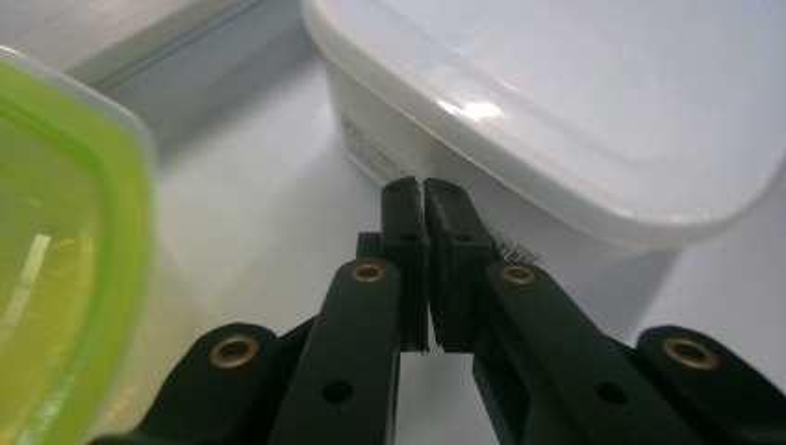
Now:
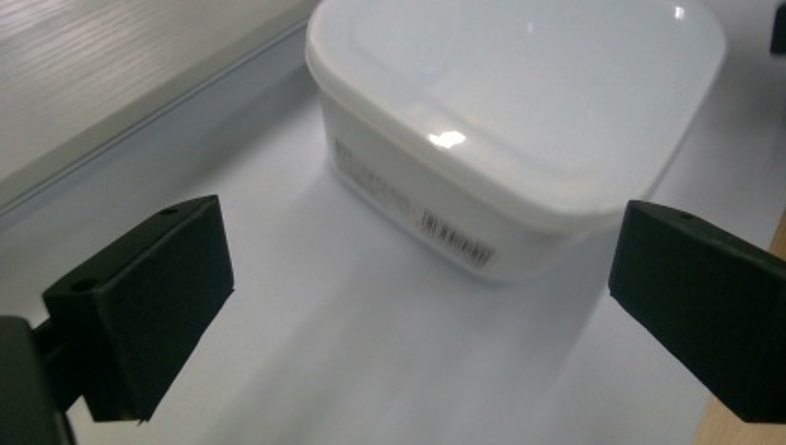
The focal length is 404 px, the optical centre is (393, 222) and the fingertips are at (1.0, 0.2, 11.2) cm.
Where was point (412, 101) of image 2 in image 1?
[436, 63]
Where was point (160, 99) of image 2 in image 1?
[145, 46]
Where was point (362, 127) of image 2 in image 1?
[368, 100]
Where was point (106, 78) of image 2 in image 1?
[87, 16]
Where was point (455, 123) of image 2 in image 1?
[487, 91]
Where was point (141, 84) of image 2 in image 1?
[124, 27]
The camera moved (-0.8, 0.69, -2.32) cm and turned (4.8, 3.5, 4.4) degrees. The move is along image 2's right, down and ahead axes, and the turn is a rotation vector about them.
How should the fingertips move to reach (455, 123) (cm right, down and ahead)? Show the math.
In image 1: (487, 91)
Lens distortion: small
With the camera's turn undone = (487, 91) rotated by (-4.8, -3.5, -4.4) degrees = (451, 123)
Disparity in x = 451 - 455 = -4 px, too small to triangulate
Estimated depth ≈ 11.0 cm
Right of the camera = (x - centre x) * depth / focal length = (455 - 393) * 11.0 / 404 = 1.7 cm
Down from the camera = (y - centre y) * depth / focal length = (123 - 222) * 11.0 / 404 = -2.7 cm
From the fingertips = (right, down, depth) - fingertips = (1.7, -2.7, 11.0) - (1.0, 0.2, 11.2) = (0.7, -2.9, -0.2) cm
Would closing now pinch that exact spot? no
